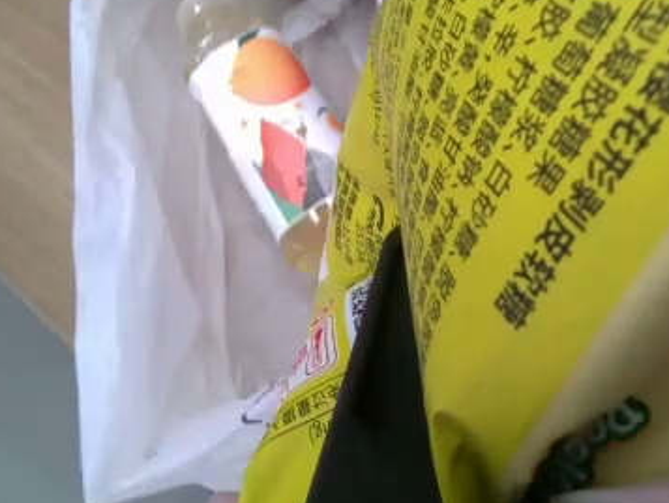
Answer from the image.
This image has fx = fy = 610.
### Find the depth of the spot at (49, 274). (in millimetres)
433 mm

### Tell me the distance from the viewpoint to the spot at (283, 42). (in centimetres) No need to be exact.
36 cm

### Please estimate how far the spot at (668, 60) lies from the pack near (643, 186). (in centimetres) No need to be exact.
1 cm

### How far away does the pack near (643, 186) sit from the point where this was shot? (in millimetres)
51 mm

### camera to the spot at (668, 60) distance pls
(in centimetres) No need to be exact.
5 cm

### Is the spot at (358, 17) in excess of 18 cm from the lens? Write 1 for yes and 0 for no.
1

